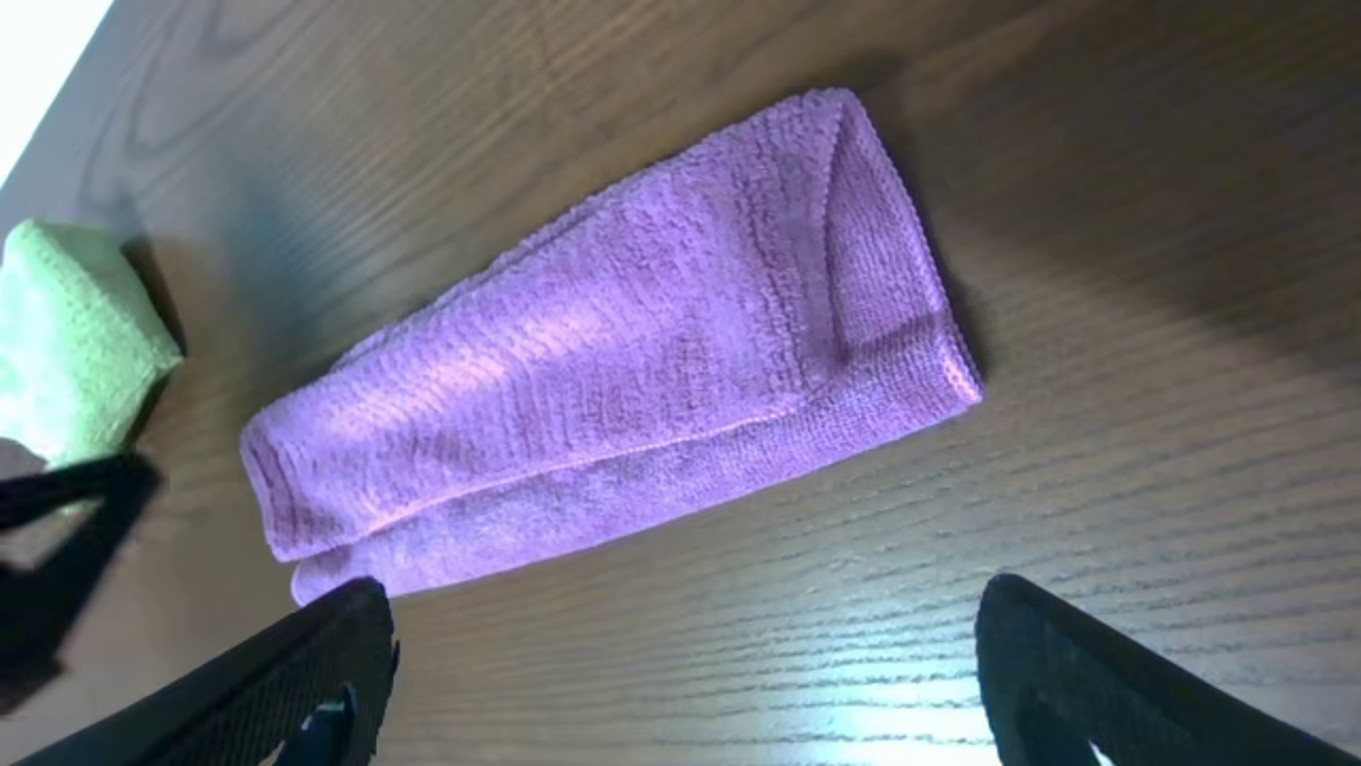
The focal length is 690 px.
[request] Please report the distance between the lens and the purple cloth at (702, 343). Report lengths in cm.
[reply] 20.1
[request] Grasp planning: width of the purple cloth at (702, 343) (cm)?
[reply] 10.6
